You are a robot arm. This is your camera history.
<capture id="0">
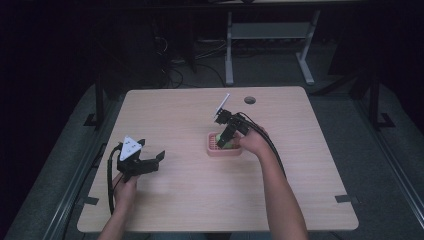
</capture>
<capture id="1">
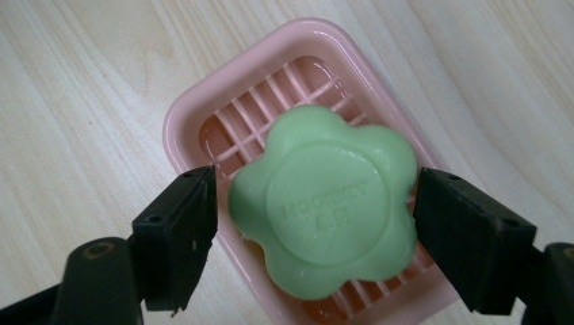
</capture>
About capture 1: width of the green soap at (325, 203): 5.6 centimetres
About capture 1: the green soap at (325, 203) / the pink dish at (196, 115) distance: 6.2 centimetres
